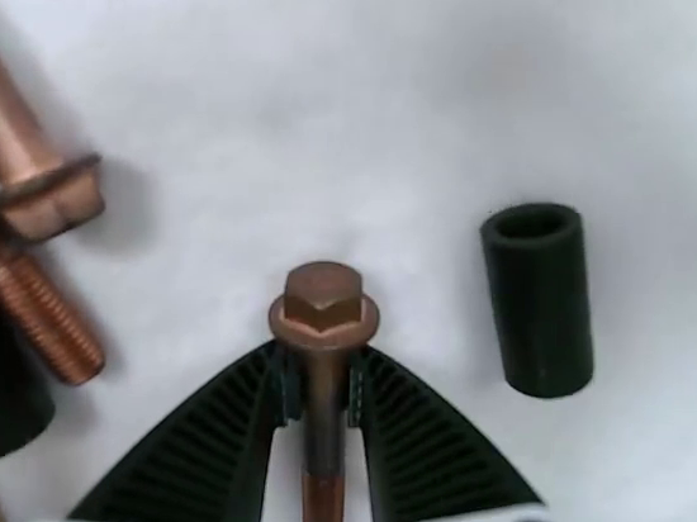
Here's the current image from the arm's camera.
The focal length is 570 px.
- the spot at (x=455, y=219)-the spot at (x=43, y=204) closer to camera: the spot at (x=43, y=204)
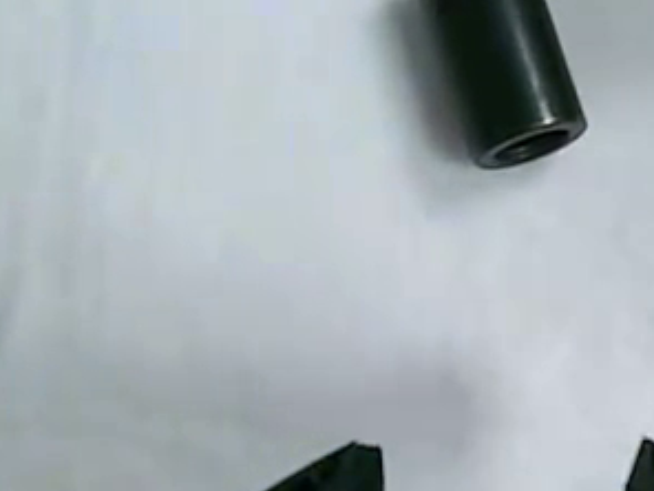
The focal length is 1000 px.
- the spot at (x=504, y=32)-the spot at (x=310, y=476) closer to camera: the spot at (x=310, y=476)
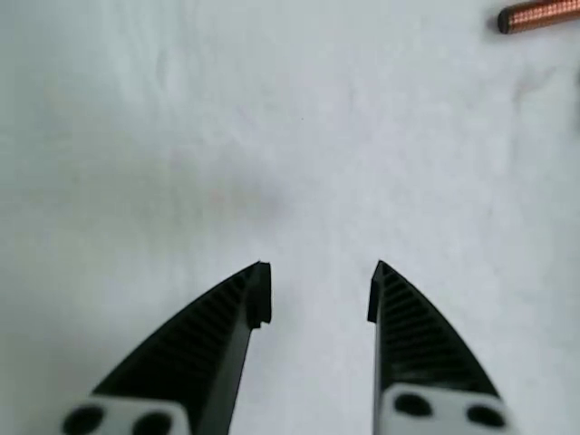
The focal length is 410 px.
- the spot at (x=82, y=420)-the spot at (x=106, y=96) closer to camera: the spot at (x=82, y=420)
